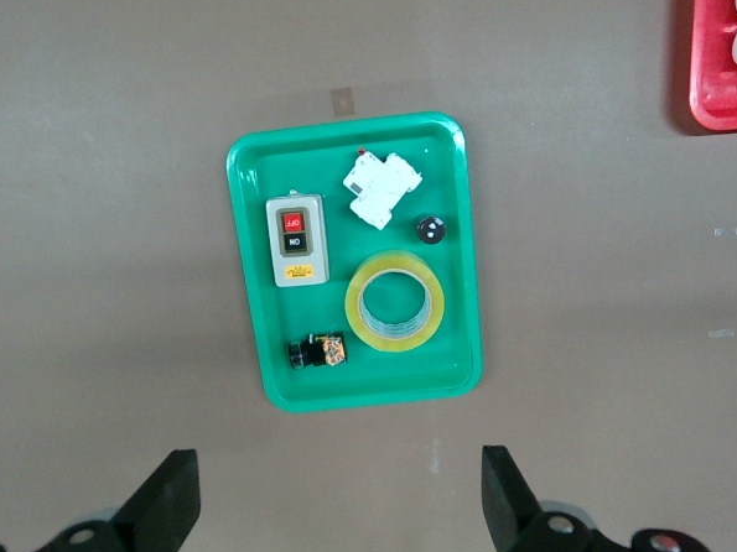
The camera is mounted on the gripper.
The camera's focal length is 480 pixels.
**Of the spot at pixel (528,478) and the spot at pixel (679,116), which sits deeper in the scene? Format: JSON**
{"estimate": "spot at pixel (528,478)"}

**From this vantage point, how far off is the spot at pixel (695,223) in mm? Format: JSON**
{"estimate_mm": 559}

**what's the real distance the spot at pixel (728,313) to the spot at pixel (424,537)
I need it in mm. Format: JSON**
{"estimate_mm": 488}

**Where along the depth axis is the spot at pixel (55,318), counting from the camera in mm? Format: JSON**
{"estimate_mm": 600}

**Under 1000 mm from the camera, the spot at pixel (728,313)? Format: JSON**
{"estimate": true}

